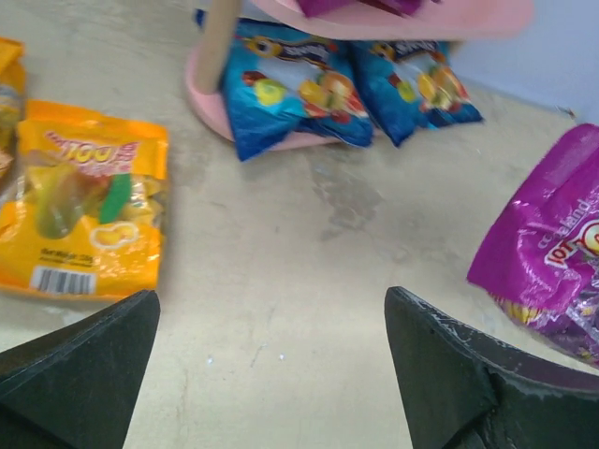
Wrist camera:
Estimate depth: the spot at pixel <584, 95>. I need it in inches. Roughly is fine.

Somewhere near 31 inches.

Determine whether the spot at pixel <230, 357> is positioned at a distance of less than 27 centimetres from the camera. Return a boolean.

False

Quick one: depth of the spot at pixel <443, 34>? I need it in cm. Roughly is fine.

Estimated at 40 centimetres.

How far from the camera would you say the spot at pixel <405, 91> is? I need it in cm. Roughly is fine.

Around 52 centimetres.

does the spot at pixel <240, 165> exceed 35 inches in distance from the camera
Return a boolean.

False

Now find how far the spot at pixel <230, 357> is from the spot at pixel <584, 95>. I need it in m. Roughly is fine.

I get 0.83 metres.

